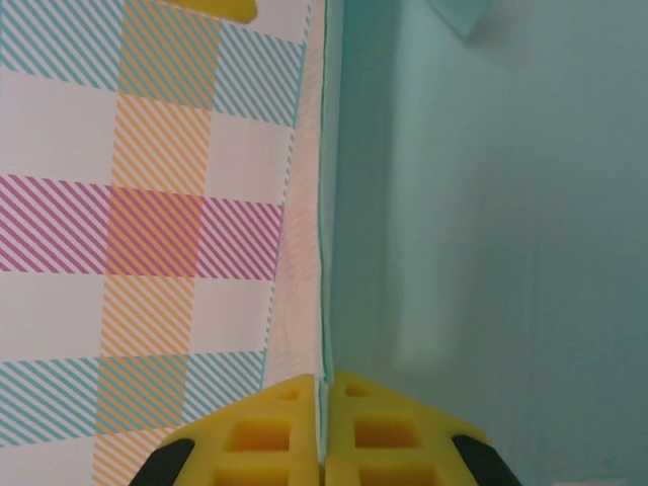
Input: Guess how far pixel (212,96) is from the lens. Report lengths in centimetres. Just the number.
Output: 40.2
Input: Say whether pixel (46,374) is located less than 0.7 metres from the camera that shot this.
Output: yes
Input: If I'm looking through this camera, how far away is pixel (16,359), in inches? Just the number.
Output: 14.7
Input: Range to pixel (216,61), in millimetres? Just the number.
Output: 397
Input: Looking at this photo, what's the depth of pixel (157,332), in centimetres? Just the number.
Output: 42.2
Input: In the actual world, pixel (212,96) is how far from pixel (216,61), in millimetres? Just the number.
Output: 35
